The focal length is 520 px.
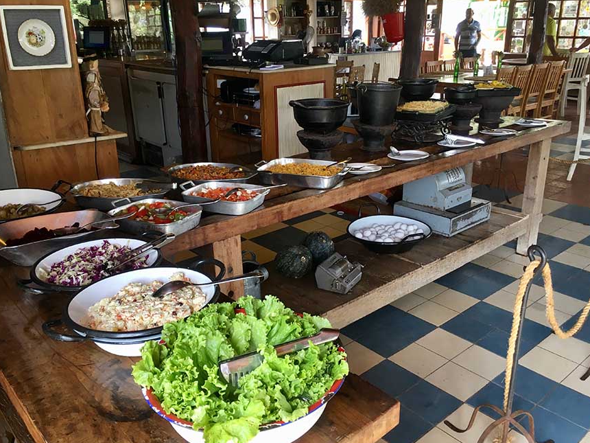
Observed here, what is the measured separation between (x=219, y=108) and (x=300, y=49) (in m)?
1.13

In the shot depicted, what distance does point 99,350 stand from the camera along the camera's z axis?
1.24 metres

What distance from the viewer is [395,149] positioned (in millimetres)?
2936

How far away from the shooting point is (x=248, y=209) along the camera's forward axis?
2086 millimetres

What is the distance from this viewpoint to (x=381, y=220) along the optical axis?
3396 mm

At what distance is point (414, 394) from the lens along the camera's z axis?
7.94 ft

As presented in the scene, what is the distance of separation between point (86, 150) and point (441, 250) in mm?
2536

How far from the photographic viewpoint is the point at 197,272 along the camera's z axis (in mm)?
1414

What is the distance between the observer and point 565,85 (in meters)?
8.70

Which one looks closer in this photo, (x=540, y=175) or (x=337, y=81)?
(x=540, y=175)

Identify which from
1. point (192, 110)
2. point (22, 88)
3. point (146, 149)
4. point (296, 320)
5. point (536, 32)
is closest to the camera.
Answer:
point (296, 320)

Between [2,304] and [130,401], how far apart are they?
62cm

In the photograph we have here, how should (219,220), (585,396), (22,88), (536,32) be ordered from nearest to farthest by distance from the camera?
(219,220) < (585,396) < (22,88) < (536,32)

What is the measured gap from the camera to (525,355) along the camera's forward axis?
2701 mm

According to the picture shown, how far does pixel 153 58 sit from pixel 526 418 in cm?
680

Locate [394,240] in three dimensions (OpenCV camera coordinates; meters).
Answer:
(0.60, 0.11, 3.11)

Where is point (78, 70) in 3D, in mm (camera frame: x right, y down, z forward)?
(-1484, -1035, 3570)

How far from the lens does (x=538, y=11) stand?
8.86 metres

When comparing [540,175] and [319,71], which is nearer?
[540,175]

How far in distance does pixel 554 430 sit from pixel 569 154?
17.6ft

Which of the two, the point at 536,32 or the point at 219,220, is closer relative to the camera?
the point at 219,220

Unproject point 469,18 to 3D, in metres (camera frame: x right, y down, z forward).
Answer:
(3.27, -3.79, 9.69)

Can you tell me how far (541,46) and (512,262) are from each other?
22.0 ft
